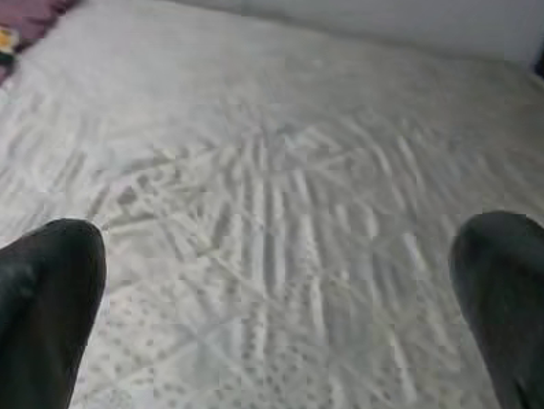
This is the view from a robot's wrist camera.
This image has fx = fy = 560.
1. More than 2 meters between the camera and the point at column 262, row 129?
no
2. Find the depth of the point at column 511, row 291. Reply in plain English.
I'd estimate 0.084 meters.
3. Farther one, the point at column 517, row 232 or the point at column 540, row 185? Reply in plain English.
It's the point at column 540, row 185.
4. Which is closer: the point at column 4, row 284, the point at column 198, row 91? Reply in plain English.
It's the point at column 4, row 284.
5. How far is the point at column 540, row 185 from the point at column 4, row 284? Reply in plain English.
Around 1.038 meters.
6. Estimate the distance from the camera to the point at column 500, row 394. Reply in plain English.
Estimated at 0.088 meters.
